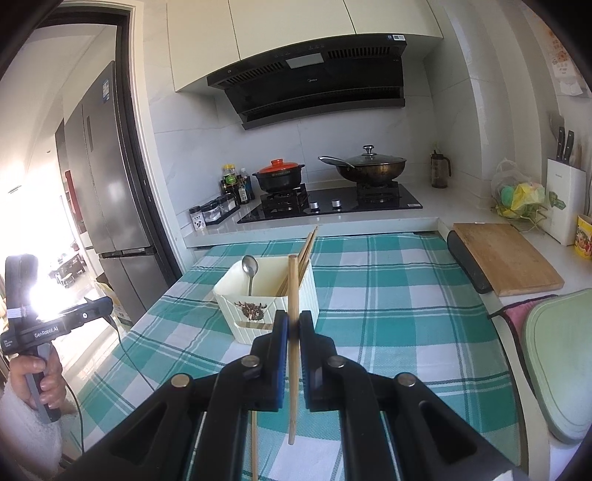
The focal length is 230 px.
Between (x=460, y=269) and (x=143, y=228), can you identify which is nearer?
(x=460, y=269)

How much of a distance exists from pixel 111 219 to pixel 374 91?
1.558 metres

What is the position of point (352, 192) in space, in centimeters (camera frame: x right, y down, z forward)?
(29.1, -30.3, 103.9)

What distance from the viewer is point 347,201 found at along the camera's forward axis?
3.068 ft

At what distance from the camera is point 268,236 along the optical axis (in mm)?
831

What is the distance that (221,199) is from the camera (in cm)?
107.4

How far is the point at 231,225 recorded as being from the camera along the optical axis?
37.47 inches

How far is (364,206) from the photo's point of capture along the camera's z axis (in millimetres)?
826

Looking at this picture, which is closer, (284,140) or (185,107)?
(185,107)

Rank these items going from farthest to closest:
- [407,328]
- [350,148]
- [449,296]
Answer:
[350,148]
[449,296]
[407,328]

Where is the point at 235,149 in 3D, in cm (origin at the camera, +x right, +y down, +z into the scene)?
(-35.3, -66.2, 127.6)

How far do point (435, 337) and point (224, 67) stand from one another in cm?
118.9

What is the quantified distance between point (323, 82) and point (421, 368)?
114.8cm

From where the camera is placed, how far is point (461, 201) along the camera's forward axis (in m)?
0.723

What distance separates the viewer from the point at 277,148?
1220 millimetres

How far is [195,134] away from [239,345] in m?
1.091

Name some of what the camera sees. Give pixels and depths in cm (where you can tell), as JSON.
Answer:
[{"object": "wooden chopstick", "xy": [293, 296], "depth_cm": 12.8}, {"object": "holder", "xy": [266, 300], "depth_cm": 34.0}, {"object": "fridge", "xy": [107, 184], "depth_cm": 86.9}, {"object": "knife block", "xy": [566, 199]}, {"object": "stove", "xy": [329, 204], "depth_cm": 93.9}, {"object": "wooden cutting board", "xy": [507, 259]}]

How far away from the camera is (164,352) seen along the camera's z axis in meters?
0.421
